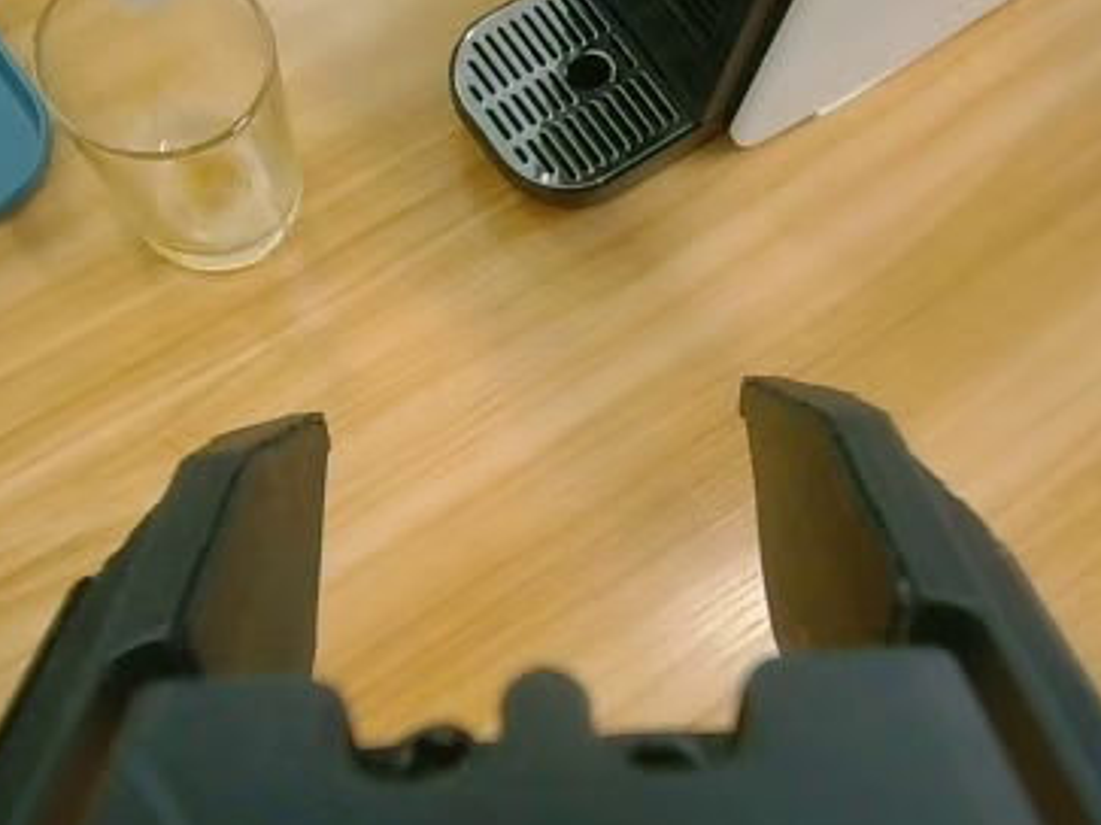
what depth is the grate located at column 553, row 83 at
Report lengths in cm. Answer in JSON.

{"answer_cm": 35.2}

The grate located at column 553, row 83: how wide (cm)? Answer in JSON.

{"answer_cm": 7.1}

